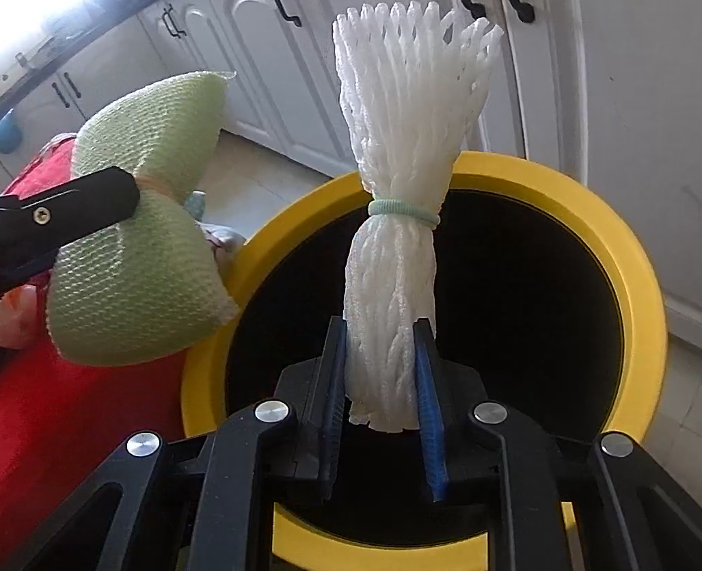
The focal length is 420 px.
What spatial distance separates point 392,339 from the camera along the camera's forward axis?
4.51 inches

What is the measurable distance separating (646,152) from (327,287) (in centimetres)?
35.7

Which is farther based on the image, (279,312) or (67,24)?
(67,24)

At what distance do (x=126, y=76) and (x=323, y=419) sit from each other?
1.844 metres

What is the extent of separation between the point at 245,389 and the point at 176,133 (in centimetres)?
17.2

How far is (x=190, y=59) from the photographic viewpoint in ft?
4.033

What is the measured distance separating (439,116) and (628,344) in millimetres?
141

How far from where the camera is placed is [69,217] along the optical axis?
102 mm

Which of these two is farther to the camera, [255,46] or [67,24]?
[67,24]

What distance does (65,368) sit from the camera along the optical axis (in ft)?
0.675

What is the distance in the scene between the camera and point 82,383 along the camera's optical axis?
0.201 metres

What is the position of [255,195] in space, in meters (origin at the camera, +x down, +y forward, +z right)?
(-0.274, 1.269, -0.300)

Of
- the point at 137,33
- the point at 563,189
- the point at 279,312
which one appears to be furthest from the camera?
the point at 137,33

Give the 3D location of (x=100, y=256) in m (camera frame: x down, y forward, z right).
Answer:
(-0.007, 0.128, -0.088)

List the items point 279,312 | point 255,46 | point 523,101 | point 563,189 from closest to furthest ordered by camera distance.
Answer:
point 563,189 → point 279,312 → point 523,101 → point 255,46

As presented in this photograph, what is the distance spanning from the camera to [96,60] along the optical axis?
129.7 centimetres

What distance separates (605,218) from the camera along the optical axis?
0.202 meters

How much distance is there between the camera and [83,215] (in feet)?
0.350

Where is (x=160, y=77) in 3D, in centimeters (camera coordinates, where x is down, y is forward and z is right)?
(-85.6, 150.3, -83.8)

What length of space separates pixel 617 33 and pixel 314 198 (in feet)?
1.040

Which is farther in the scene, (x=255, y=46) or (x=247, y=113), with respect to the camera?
(x=247, y=113)

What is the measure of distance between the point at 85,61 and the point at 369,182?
1.786 meters

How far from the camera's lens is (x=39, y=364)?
8.46 inches
